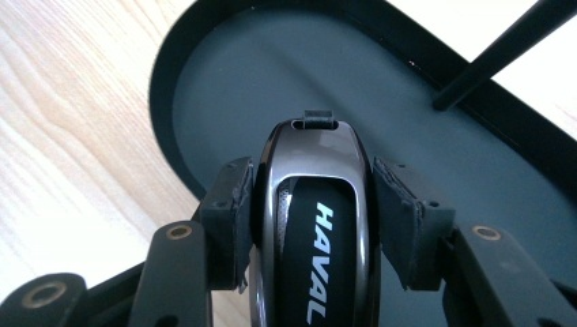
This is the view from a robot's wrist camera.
Query: Which has more distance from the camera: the thin black rod at pixel (502, 52) or the black oval tray at pixel (225, 102)?
(A) the thin black rod
(B) the black oval tray
Result: B
Query: 10 centimetres: is the spot at (300, 221) farther than that from the camera?
(A) No
(B) Yes
Result: A
Query: please estimate depth for the spot at (463, 40)
(A) 52 centimetres
(B) 19 centimetres
(C) 84 centimetres
(D) 32 centimetres
Result: B
Query: Range to the spot at (310, 172)?
(A) 9 centimetres
(B) 5 centimetres
Result: A
Query: what depth is the spot at (124, 172) at
(A) 38 centimetres
(B) 10 centimetres
(C) 19 centimetres
(D) 75 centimetres
Result: C
Query: depth of the spot at (140, 56)
(A) 10 centimetres
(B) 21 centimetres
(C) 5 centimetres
Result: B
